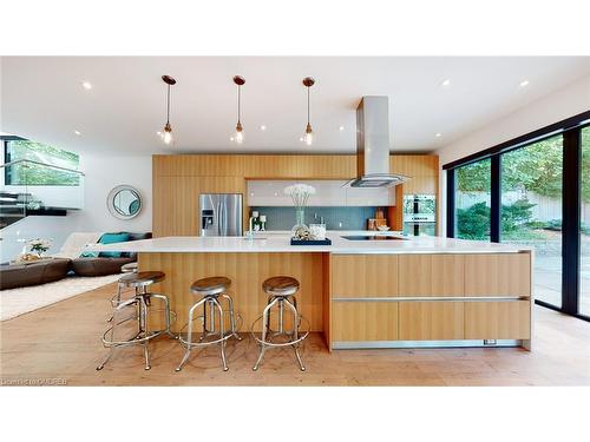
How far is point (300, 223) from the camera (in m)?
2.305
